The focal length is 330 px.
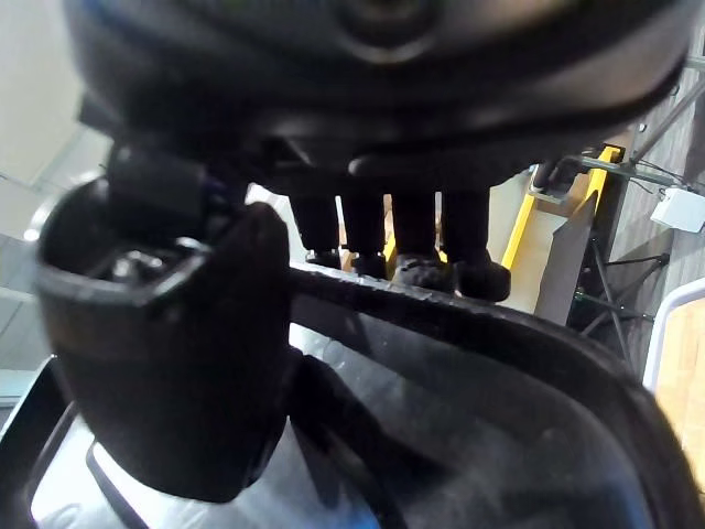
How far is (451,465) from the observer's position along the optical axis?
61mm

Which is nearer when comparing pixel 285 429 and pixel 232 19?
pixel 232 19

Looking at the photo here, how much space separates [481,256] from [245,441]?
0.304ft

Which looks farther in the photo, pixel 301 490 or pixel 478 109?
pixel 301 490

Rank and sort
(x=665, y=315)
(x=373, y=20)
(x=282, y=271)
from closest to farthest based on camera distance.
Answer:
(x=373, y=20) → (x=282, y=271) → (x=665, y=315)

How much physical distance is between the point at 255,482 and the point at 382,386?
39 millimetres

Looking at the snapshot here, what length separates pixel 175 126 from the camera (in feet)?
0.165

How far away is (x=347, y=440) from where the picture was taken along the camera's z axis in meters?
0.069

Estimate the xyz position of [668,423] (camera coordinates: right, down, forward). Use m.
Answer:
(0.049, 0.024, 0.052)

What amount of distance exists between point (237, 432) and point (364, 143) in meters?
0.057

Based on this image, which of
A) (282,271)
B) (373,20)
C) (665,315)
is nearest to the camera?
(373,20)

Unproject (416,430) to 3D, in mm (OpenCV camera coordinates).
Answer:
(11, 31, 66)

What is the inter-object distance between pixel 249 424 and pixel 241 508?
1.47 inches

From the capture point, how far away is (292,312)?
7.8 centimetres

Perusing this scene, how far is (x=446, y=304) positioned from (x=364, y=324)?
0.059ft

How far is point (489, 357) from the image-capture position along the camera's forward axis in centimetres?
6.5

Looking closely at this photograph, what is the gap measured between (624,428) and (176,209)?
76mm

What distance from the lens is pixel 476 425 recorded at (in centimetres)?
6.2

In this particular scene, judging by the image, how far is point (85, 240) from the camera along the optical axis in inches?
1.94

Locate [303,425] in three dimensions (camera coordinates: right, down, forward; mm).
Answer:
(-12, 34, 74)

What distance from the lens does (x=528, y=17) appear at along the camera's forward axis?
0.041 m

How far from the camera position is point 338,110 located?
0.050m

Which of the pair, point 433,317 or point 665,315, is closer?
point 433,317
